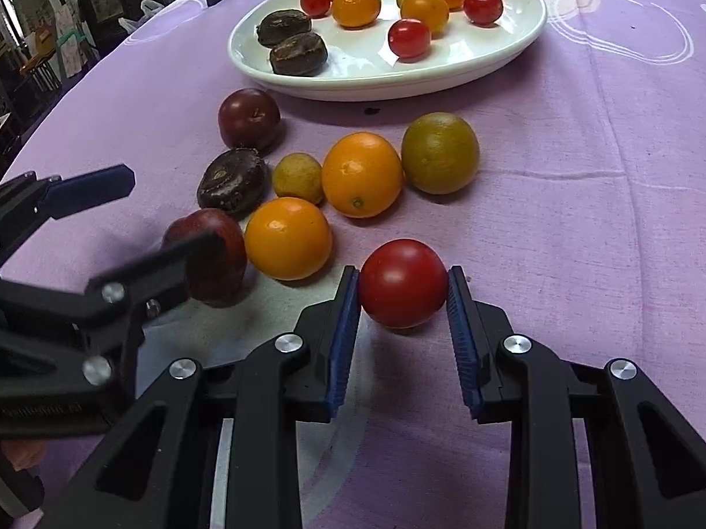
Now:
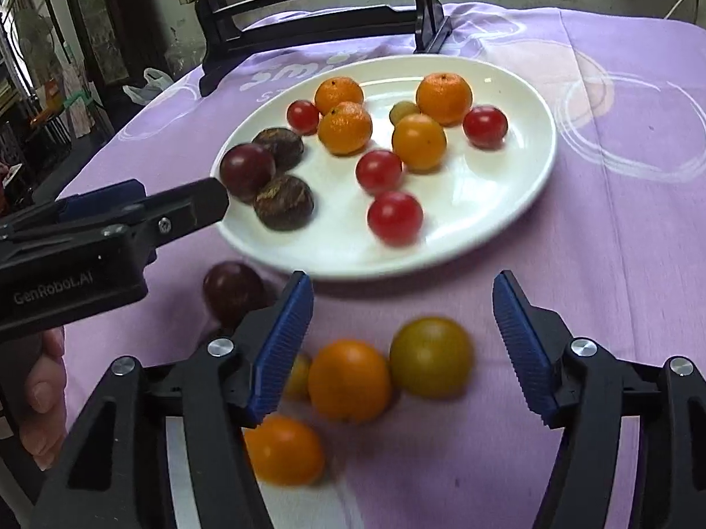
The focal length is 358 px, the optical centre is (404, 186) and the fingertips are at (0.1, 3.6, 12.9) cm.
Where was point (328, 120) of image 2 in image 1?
out of view
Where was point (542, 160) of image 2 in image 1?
[533, 24]
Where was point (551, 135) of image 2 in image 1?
[541, 11]
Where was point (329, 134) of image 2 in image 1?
[341, 9]
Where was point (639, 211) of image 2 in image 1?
[621, 78]
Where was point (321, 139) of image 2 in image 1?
[332, 16]
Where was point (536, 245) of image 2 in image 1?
[529, 89]
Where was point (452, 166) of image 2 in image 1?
[453, 36]
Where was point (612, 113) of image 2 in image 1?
[598, 13]
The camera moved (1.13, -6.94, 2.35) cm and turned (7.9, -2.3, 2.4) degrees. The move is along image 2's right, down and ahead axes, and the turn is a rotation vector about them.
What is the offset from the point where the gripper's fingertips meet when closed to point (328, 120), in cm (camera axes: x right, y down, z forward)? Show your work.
Same point in image 1: out of view, so can't triangulate
Depth ≈ 26.7 cm
Right of the camera ≈ -5.8 cm
Down from the camera ≈ -5.0 cm
Offset = (right, down, depth) - fingertips = (-5.8, -5.0, 26.7) - (0.1, 3.6, 12.9) = (-5.9, -8.6, 13.8) cm
Between the fingers? no
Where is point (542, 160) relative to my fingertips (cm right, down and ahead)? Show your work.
Same point in image 1: (533, 24)
Lens distortion: too large to triangulate
Depth ≈ 20.2 cm
Right of the camera ≈ 8.3 cm
Down from the camera ≈ -1.6 cm
Offset = (right, down, depth) - fingertips = (8.3, -1.6, 20.2) - (0.1, 3.6, 12.9) = (8.2, -5.2, 7.3) cm
Between the fingers? no
